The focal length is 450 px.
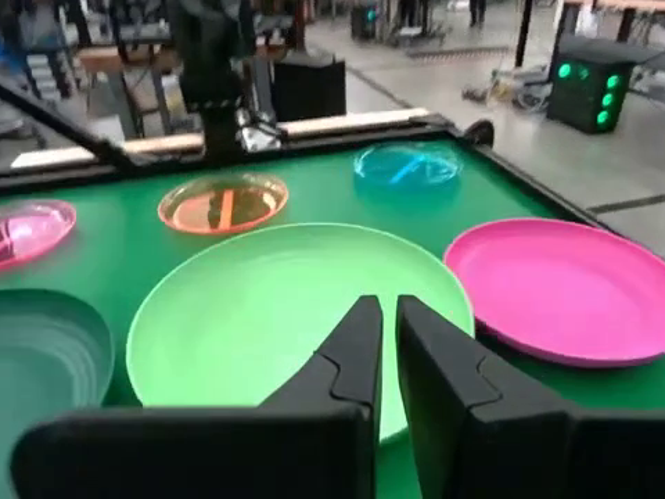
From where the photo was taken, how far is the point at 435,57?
457.4 centimetres

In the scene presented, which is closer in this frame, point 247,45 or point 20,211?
point 247,45

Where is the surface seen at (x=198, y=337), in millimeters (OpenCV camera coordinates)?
(-99, 65, 337)

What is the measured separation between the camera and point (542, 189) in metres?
0.533

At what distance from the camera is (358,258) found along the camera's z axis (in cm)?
41.2

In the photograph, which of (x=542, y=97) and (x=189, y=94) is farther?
(x=542, y=97)

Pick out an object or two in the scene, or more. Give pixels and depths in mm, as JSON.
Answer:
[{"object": "light green plate", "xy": [272, 312], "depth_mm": 369}]

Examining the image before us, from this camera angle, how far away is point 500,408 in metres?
0.058

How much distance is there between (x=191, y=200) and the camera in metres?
0.568

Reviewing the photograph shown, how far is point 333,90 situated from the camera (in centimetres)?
254.0

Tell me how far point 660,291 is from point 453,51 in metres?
4.877

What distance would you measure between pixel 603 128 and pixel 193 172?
308.0 centimetres

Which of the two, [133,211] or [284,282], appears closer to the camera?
[284,282]

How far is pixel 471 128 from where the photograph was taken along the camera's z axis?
68.4 centimetres

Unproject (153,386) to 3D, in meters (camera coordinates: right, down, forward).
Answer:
(-0.111, 0.084, 0.280)

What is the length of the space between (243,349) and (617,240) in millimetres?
356

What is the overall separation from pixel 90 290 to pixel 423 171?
419mm

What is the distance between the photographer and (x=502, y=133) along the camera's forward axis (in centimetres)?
303.7
